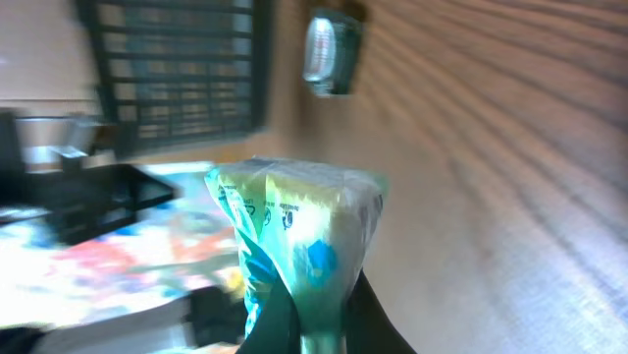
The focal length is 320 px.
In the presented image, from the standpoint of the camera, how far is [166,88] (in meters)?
0.508

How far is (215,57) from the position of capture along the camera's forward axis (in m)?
0.514

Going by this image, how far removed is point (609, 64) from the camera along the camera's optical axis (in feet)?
0.351

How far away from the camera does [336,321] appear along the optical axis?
0.215ft

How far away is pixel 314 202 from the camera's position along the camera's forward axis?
0.244ft

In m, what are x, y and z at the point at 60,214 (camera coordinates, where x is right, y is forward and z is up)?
(-0.247, 0.310, -0.038)

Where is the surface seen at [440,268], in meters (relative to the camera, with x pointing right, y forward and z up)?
(0.078, 0.193, -0.057)

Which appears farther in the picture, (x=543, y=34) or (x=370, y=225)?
(x=543, y=34)

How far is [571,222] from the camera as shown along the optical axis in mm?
121

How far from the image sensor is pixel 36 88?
2.417ft

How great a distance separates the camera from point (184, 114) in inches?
21.36

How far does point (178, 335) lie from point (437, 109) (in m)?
0.488

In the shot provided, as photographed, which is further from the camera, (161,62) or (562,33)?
(161,62)

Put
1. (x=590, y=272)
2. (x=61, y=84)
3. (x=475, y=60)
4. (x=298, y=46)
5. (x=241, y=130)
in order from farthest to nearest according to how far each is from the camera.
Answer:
(x=61, y=84), (x=241, y=130), (x=298, y=46), (x=475, y=60), (x=590, y=272)

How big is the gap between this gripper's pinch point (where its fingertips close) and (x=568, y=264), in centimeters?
10.5

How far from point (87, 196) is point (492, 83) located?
14.25 inches

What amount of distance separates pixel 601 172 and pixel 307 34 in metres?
0.342

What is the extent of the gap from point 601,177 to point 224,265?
128.0 cm

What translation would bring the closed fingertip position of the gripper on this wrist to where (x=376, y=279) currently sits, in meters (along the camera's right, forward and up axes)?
(0.055, 0.172, -0.052)

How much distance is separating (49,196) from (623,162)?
41.9 centimetres

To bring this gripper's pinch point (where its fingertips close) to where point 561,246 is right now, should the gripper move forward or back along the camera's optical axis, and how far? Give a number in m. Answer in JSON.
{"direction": "forward", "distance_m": 0.031}

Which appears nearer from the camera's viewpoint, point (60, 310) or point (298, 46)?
point (298, 46)

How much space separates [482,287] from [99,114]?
1.772 feet

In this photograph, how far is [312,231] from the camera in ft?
0.239

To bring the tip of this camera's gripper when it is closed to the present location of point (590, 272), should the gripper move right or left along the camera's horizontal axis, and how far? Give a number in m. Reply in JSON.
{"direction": "right", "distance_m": 0.104}

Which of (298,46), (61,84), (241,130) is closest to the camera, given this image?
(298,46)

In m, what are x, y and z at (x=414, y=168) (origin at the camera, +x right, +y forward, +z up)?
(0.068, 0.210, 0.005)
